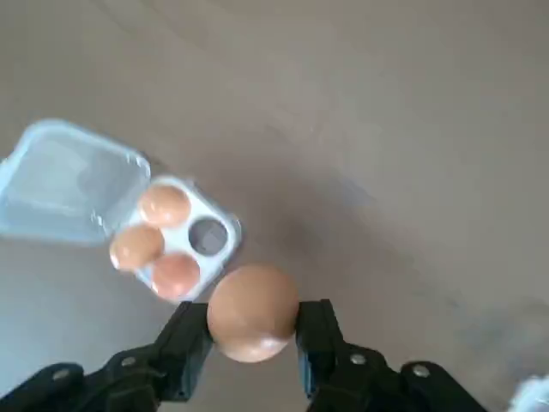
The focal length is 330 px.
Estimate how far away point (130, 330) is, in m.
0.380
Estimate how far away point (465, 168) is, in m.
0.308
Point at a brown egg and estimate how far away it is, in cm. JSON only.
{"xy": [254, 304], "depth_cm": 12.4}
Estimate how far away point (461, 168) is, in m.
0.308
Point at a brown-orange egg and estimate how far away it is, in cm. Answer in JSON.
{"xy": [138, 245], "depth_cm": 31.2}
